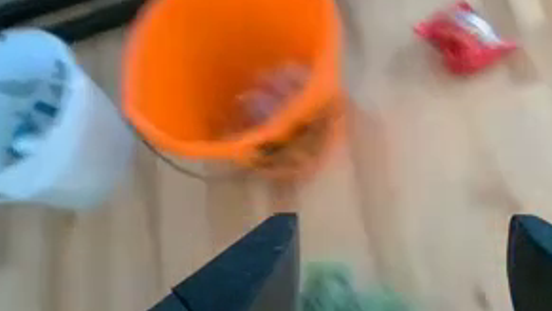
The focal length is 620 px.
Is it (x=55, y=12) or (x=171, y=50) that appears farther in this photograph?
(x=55, y=12)

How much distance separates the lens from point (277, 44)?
0.535m

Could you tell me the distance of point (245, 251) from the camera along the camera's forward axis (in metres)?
0.089

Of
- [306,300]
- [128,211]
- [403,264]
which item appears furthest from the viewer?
[128,211]

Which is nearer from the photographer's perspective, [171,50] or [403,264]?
[403,264]

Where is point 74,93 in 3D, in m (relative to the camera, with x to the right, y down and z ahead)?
(-0.157, -0.049, 0.514)

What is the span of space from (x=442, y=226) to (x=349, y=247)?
0.251ft

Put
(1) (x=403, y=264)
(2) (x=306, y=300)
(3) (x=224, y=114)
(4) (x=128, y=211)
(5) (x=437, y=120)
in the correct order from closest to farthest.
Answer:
(2) (x=306, y=300), (1) (x=403, y=264), (5) (x=437, y=120), (3) (x=224, y=114), (4) (x=128, y=211)

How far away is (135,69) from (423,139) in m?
0.235

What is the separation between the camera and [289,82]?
0.522m

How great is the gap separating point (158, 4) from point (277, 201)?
0.187m

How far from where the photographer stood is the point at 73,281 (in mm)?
586

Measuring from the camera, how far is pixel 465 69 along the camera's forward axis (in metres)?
0.502

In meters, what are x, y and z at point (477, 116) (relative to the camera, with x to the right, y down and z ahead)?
(0.168, -0.032, 0.496)

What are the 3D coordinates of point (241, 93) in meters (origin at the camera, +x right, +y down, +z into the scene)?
(-0.029, -0.056, 0.570)

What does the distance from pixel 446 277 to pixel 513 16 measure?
0.783 feet

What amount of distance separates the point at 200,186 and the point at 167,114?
10.2 cm

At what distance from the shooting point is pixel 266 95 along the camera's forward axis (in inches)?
20.78

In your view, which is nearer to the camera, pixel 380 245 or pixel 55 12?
pixel 380 245

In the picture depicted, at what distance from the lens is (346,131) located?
0.538 meters

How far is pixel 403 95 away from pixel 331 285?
21.7cm

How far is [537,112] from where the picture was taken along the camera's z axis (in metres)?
0.478

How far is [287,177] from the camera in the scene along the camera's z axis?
0.524 m
